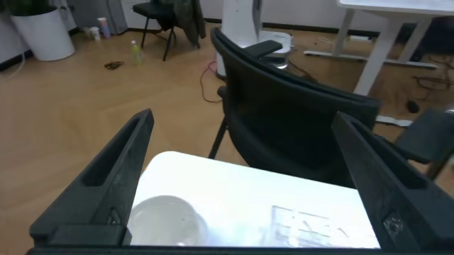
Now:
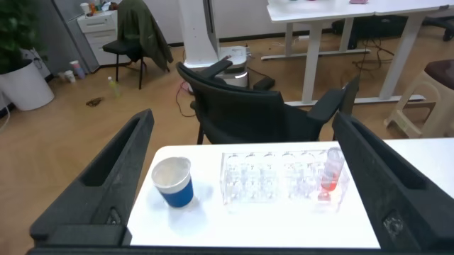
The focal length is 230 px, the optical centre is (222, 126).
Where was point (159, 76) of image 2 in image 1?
[188, 50]
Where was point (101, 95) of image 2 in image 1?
[122, 59]
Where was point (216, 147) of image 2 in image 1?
[252, 172]
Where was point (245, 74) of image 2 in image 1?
[284, 65]
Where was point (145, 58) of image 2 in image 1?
[175, 28]
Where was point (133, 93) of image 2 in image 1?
[155, 63]
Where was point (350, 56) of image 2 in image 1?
[411, 69]
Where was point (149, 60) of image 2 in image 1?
[180, 31]
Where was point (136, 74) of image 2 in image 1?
[163, 44]
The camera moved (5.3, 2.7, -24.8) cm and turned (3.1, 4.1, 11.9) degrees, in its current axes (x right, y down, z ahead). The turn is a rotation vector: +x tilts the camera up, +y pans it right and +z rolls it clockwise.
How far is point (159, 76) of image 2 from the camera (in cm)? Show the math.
In image 1: (188, 50)
Lens distortion: small
With the camera's turn undone = (188, 50) rotated by (-3.1, -4.1, -11.9) degrees = (158, 73)
Parallax in y = 73 - 76 = -3 px, too small to triangulate
Depth ≈ 258.9 cm
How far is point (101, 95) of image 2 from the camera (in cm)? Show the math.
In image 1: (122, 59)
Lens distortion: small
With the camera's turn undone = (122, 59) rotated by (-3.1, -4.1, -11.9) degrees = (92, 94)
Parallax in x = 92 - 101 = -9 px, too small to triangulate
Depth ≈ 240.7 cm
